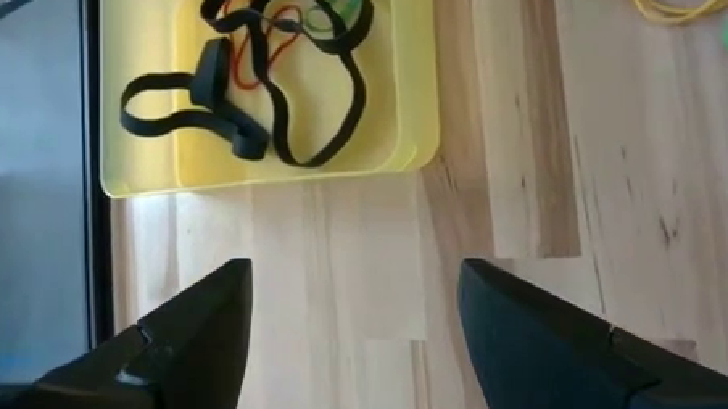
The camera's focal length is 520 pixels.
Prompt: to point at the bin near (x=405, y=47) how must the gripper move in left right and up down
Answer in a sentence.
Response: In the wrist camera view, aligning the jaws with the bin near (x=405, y=47) takes a move of 3.4 cm right and 3.5 cm up.

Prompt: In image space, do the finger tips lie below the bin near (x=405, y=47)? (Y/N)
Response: Y.

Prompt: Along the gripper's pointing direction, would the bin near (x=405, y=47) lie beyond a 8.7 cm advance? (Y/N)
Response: Y

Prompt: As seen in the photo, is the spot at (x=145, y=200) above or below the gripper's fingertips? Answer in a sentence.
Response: The spot at (x=145, y=200) appears above the gripper's fingertips in the photo.

